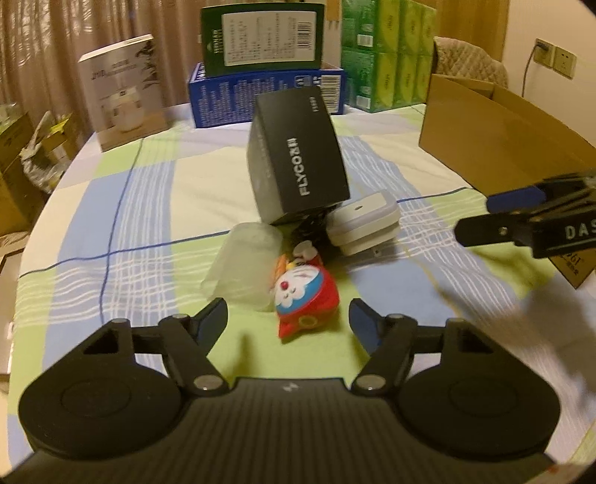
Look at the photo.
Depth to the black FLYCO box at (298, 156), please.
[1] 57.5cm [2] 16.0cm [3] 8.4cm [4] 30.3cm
[2]

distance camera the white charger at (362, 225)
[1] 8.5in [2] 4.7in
[1]

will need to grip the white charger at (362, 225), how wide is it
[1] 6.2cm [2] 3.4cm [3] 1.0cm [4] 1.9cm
[1]

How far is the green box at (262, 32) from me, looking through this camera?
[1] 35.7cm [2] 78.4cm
[1]

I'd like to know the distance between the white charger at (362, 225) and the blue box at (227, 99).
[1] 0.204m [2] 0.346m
[2]

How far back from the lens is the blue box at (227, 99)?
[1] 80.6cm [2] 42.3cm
[2]

